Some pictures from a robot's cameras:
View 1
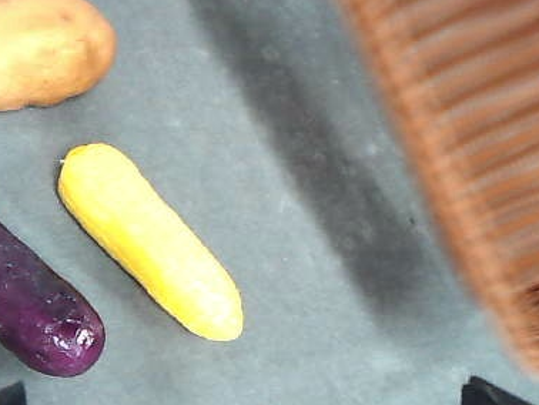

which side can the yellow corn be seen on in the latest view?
Left.
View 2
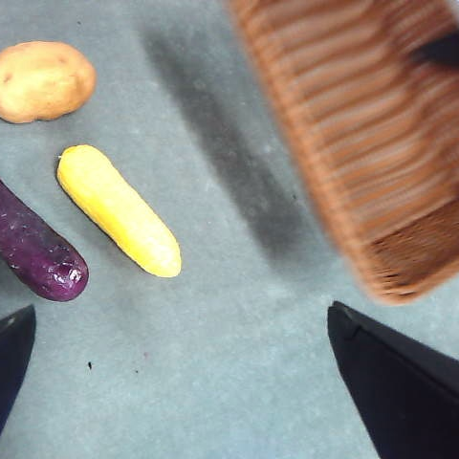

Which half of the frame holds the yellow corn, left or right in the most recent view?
Left.
